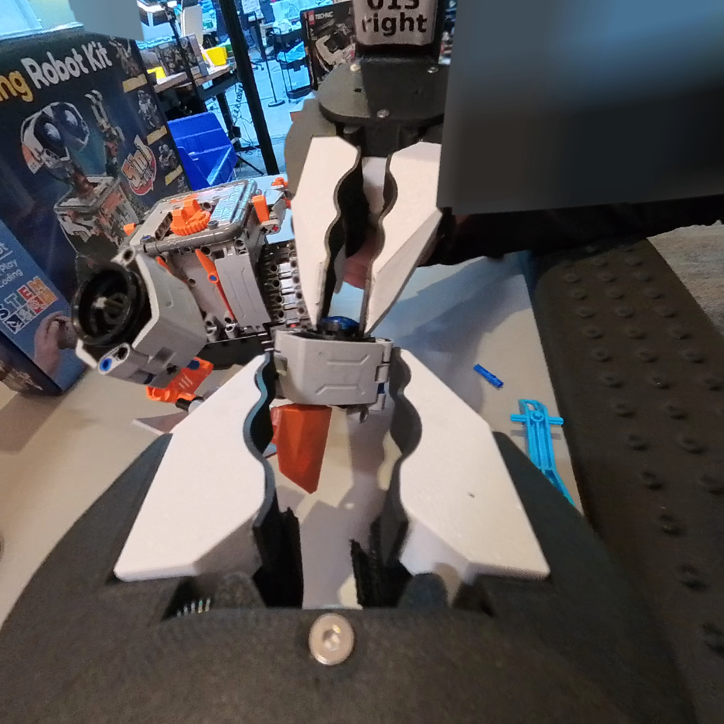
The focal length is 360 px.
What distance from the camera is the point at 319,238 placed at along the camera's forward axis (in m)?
0.156

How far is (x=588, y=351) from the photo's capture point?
0.818 ft

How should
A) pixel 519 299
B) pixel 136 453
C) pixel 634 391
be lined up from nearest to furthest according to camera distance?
pixel 634 391, pixel 136 453, pixel 519 299

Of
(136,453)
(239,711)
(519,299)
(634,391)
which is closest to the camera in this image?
(239,711)

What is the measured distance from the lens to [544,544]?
2.59 inches

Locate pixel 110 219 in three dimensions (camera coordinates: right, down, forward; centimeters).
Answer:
(-25.5, -14.3, 35.8)

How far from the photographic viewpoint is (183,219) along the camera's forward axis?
0.248 meters

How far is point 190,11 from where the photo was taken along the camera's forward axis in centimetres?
260.9

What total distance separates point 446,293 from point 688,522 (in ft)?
0.763

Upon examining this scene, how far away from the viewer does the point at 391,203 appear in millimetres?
164

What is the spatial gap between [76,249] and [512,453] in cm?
40.0

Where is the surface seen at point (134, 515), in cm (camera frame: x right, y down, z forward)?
(-4.4, 3.0, 6.5)

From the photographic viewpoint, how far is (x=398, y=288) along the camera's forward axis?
154 mm

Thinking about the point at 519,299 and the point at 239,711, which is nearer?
the point at 239,711

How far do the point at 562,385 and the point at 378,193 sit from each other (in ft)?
0.537

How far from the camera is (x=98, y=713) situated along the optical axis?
0.038m

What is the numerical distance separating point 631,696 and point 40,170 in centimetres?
43.6

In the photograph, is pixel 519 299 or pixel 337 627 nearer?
pixel 337 627

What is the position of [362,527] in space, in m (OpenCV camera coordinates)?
(-0.001, 0.093, 0.199)

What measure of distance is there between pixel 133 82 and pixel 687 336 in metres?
0.543

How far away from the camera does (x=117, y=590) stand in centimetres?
5.3
